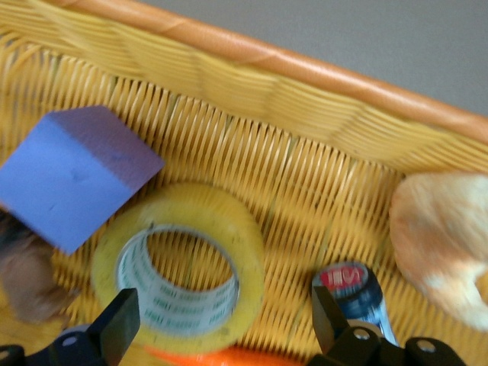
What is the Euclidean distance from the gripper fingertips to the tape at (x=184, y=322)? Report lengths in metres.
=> 0.072 m
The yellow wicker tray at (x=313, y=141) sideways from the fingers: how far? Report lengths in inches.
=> Right by 2.3 in
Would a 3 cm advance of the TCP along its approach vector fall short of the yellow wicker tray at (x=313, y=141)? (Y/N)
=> Y
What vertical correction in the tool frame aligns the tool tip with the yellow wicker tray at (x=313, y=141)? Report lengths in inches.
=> Up by 3.3 in
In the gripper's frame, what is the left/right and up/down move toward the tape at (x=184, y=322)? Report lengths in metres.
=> Left by 0.033 m and down by 0.046 m
